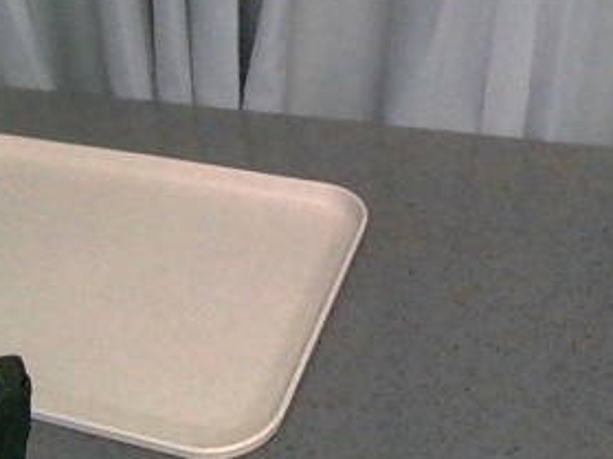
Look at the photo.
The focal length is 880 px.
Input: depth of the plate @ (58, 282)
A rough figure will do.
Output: 51 centimeters
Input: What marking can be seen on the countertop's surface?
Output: Small dark speckles
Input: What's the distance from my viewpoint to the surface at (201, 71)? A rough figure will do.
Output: 67 centimeters
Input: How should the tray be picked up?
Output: Grip it by its raised rim and keep it level.
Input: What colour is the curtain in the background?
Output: The curtain is a pale bluish grey.
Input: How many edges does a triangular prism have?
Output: Nine
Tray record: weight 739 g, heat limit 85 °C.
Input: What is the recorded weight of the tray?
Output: 739 g
